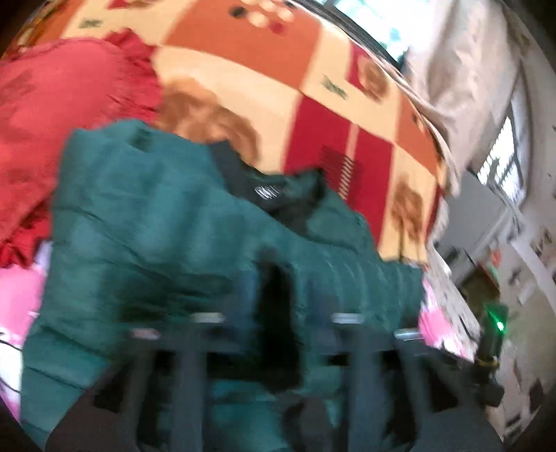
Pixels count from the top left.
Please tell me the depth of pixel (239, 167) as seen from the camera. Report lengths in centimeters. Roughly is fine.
It's 24 cm away.
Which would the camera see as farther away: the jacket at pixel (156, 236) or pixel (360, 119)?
That's pixel (360, 119).
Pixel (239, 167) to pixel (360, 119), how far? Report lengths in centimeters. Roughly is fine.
Somewhere around 29 cm.
